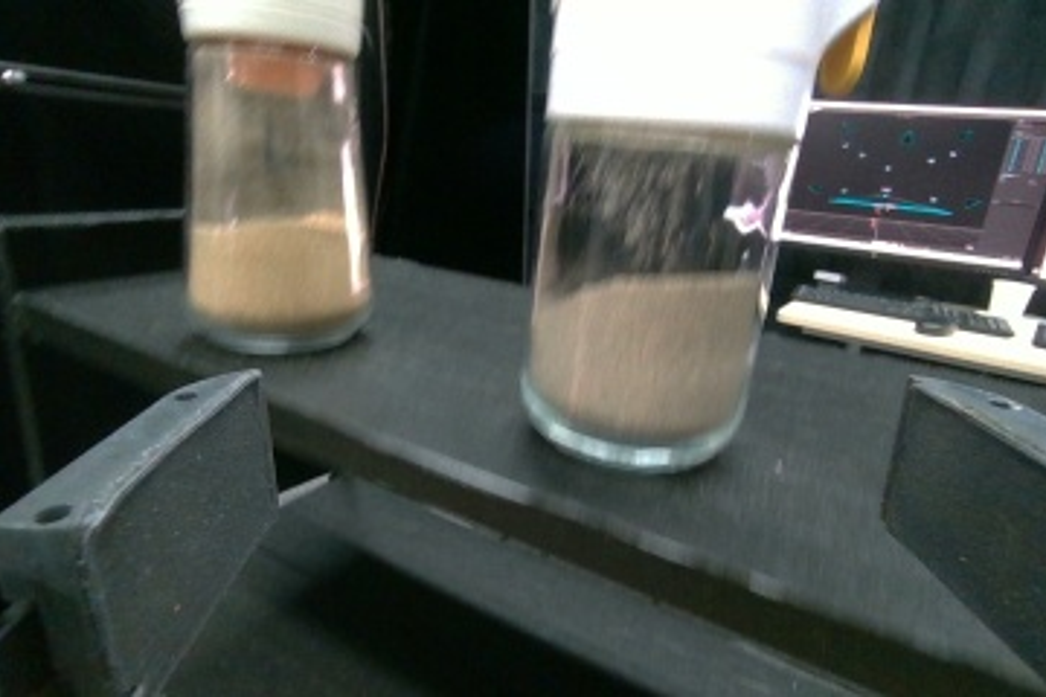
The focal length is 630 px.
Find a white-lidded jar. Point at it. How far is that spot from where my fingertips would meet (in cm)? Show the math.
Where the fingertips would meet: pixel (569, 384), depth ≈ 11.2 cm
White-lidded jar: pixel (277, 230), depth ≈ 19.3 cm
Ahead = object depth - fingertip depth = 19.3 - 11.2 = 8.1 cm
Right of the fingertips ≈ -8.3 cm
Down from the fingertips ≈ -4.2 cm
Distance = √(ahead² + right² + down²) = √(8.1² + (-8.3)² + (-4.2)²) = 12.3 cm
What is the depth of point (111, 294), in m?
0.251
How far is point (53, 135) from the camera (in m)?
0.816
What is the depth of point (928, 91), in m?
2.269
